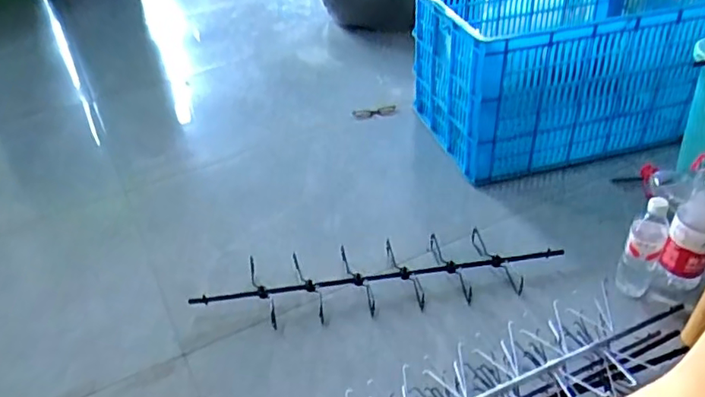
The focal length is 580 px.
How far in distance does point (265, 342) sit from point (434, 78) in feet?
2.680

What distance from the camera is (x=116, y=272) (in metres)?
1.090

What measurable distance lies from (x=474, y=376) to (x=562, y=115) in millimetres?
735

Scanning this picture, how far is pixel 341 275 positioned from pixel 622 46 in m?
0.836

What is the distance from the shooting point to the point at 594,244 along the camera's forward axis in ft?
3.834

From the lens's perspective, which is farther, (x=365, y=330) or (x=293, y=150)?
(x=293, y=150)

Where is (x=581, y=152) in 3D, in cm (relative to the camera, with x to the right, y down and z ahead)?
(57.3, -11.5, 144.1)

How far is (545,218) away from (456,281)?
0.315 meters

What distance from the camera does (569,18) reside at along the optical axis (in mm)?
1677

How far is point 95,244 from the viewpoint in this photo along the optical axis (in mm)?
1191

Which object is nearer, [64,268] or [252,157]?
[64,268]

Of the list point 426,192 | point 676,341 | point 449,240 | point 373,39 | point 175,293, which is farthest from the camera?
point 373,39

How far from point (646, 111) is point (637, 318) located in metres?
0.621

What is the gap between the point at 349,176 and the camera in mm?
1413

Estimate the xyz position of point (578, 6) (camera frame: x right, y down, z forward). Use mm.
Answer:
(669, -568, 1705)

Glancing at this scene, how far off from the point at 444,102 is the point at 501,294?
1.778ft

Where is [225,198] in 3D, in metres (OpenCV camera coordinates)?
(-0.307, -0.001, 1.388)

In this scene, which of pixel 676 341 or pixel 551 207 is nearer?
pixel 676 341

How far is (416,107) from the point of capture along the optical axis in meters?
1.583

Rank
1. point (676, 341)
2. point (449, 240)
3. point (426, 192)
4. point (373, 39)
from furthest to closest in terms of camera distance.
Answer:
point (373, 39)
point (426, 192)
point (449, 240)
point (676, 341)

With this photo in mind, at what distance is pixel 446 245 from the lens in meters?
1.204

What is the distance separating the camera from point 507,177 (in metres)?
1.384

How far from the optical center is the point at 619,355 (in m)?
0.927
